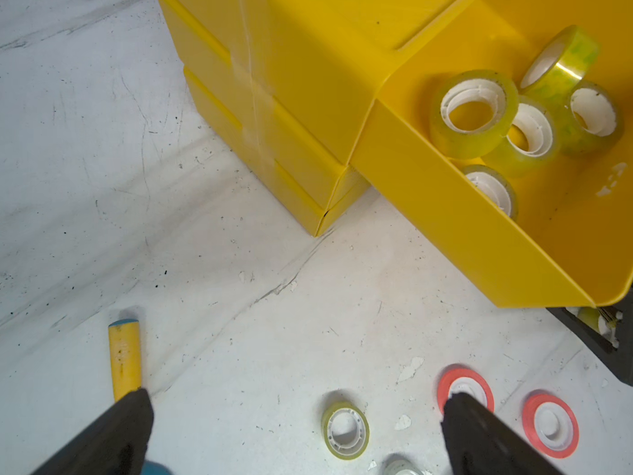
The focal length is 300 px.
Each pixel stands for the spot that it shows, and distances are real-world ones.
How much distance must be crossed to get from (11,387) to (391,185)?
37.2cm

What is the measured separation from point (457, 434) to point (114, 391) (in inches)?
11.22

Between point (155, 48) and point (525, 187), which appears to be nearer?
point (525, 187)

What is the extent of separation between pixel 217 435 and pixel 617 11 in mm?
424

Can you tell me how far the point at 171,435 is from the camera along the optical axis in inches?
10.75

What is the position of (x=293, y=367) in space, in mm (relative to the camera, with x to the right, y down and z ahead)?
(-24, 121, 303)

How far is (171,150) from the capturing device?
352mm

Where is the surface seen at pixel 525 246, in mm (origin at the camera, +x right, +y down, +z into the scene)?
(92, 4, 140)

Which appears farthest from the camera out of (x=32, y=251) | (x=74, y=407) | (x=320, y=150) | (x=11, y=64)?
(x=11, y=64)

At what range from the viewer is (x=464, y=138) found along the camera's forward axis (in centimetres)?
18.6

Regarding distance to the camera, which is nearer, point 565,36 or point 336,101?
point 336,101

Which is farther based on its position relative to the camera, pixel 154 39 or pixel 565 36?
pixel 154 39

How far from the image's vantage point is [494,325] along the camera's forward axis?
34.1cm

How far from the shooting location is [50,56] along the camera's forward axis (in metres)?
0.367

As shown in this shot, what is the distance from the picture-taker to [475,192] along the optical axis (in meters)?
0.139

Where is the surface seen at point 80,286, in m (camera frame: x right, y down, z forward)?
(-0.241, 0.047, 0.298)

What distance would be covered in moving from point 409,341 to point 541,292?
19.0cm

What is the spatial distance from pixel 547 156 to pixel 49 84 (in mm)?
515

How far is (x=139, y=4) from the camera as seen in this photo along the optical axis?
1.328 feet

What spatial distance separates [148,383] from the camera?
0.927 ft

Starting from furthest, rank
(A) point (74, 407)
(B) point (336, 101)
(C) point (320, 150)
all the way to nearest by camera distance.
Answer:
(A) point (74, 407) → (C) point (320, 150) → (B) point (336, 101)

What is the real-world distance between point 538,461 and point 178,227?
0.332 meters

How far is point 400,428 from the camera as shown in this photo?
0.985ft
